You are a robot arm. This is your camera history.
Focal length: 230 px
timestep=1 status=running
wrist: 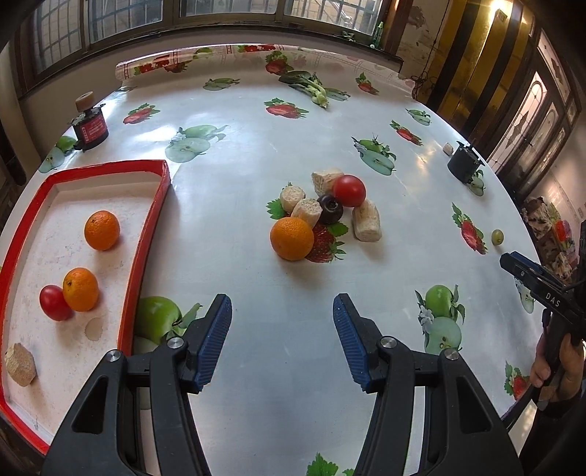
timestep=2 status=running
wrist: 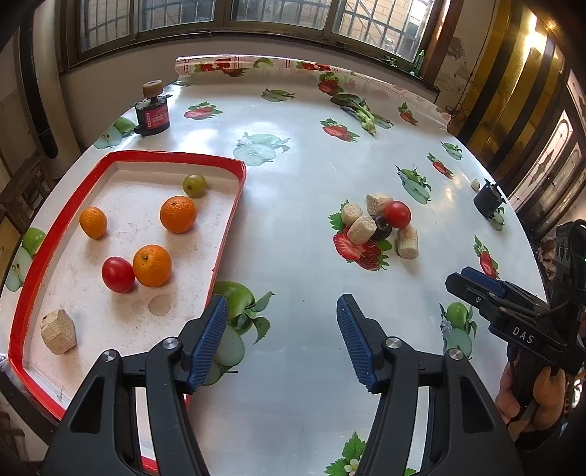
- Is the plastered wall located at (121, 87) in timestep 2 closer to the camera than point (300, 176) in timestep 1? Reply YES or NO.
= NO
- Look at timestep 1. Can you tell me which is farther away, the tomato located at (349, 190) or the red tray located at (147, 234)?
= tomato
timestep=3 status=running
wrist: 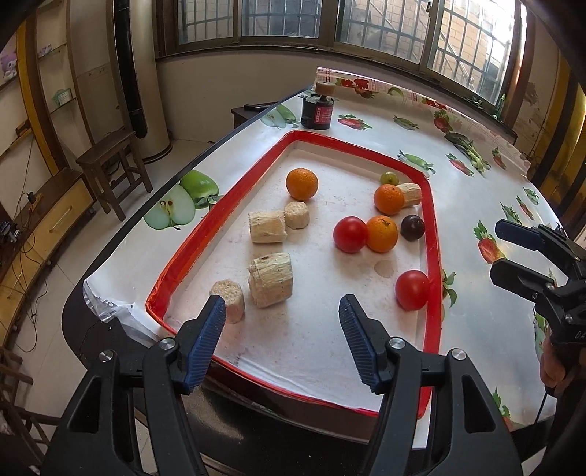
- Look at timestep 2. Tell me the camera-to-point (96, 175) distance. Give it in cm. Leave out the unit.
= 21
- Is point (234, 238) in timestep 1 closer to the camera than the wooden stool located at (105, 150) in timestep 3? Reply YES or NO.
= YES
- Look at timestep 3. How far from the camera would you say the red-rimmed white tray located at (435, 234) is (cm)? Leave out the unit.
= 19
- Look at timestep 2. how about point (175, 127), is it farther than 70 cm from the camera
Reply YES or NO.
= NO
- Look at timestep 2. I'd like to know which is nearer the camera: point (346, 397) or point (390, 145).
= point (346, 397)
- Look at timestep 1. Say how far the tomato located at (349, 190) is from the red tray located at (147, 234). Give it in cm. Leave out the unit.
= 18
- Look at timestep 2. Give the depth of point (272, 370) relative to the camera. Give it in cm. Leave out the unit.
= 15
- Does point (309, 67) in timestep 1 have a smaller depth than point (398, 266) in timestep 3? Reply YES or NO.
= NO
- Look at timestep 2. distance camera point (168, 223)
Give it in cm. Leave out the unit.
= 19
